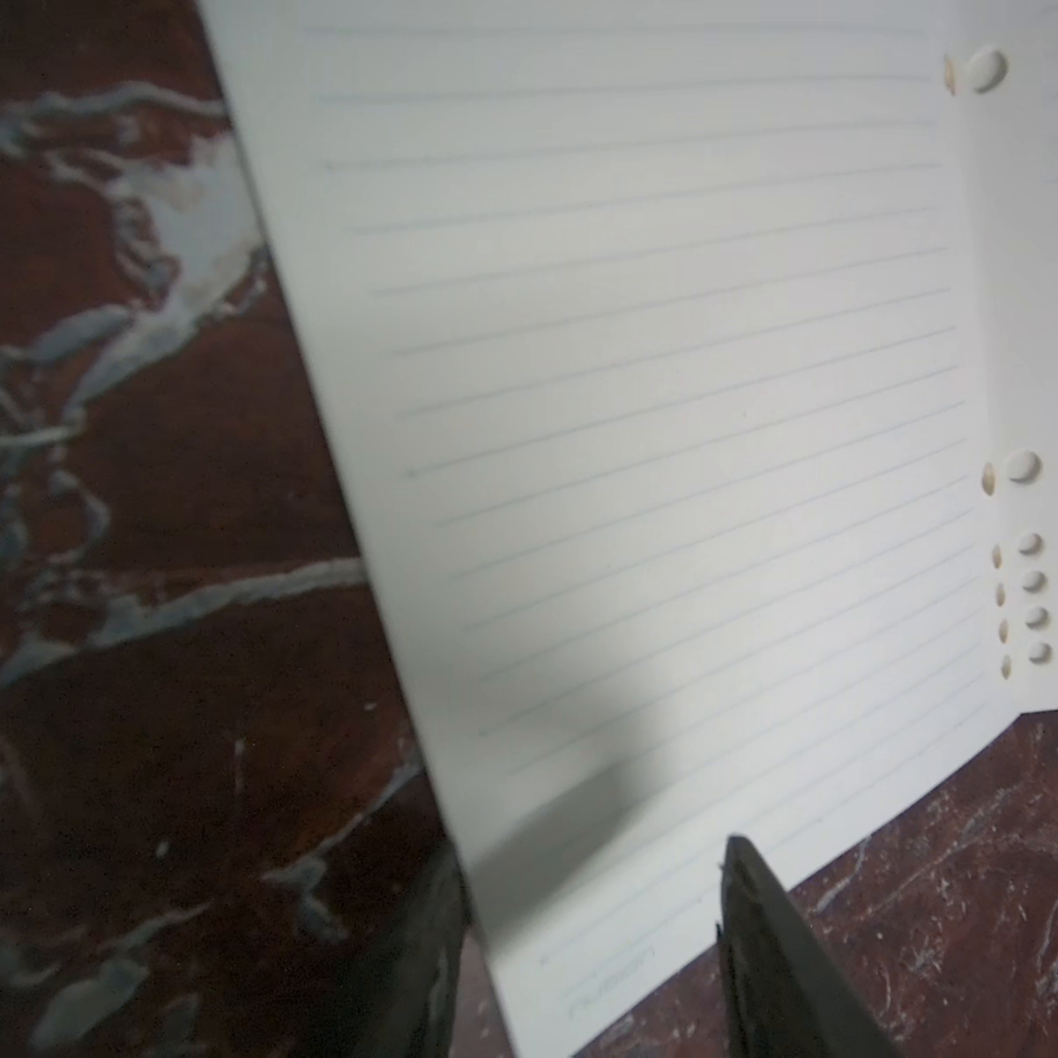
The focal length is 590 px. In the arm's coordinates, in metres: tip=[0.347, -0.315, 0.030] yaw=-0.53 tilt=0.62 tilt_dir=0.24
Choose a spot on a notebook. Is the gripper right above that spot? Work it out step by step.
Notebook: at (869, 406)
Where the gripper would land: (557, 824)
Gap right in the image ≈ 0.071 m
Gap up in the image ≈ 0.072 m
Image right, in the arm's axes = (cos(yaw), sin(yaw)) = (cos(-0.53), sin(-0.53)) = (0.863, -0.506)
Image up, in the arm's axes = (-sin(yaw), cos(yaw)) = (0.506, 0.863)
Move = gap right · image right + gap up · image up = 0.071 · (0.863, -0.506) + 0.072 · (0.506, 0.863) = (0.098, 0.026) m
Goal = tip + move = (0.347, -0.315) + (0.098, 0.026) = (0.445, -0.289) m
Distance to move = √(0.098² + 0.026²) = 0.101 m
Lined up (within 0.02 m)? 0.101 ≥ 0.02, so no
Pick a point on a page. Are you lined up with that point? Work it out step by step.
Page: at (611, 222)
Where the gripper would land: (557, 824)
Gap right in the image ≈ 0.010 m
Gap up in the image ≈ 0.098 m
Image right, in the arm's axes = (cos(yaw), sin(yaw)) = (cos(-0.53), sin(-0.53)) = (0.863, -0.506)
Image up, in the arm's axes = (-sin(yaw), cos(yaw)) = (0.506, 0.863)
Move = gap right · image right + gap up · image up = 0.010 · (0.863, -0.506) + 0.098 · (0.506, 0.863) = (0.058, 0.080) m
Goal = tip + move = (0.347, -0.315) + (0.058, 0.080) = (0.405, -0.235) m
Distance to move = √(0.058² + 0.080²) = 0.099 m
Lined up (within 0.02 m)? 0.099 ≥ 0.02, so no
